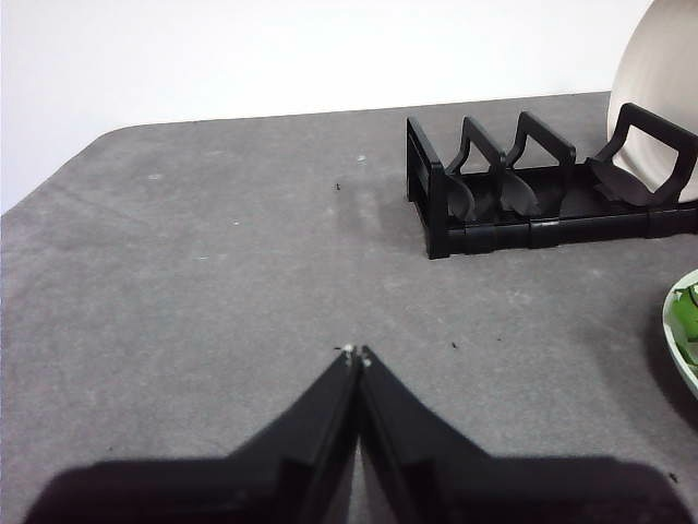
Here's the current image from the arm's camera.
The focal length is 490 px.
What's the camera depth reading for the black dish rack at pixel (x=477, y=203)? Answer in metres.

approximately 0.429 m

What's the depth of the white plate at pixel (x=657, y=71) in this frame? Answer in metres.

approximately 0.456 m

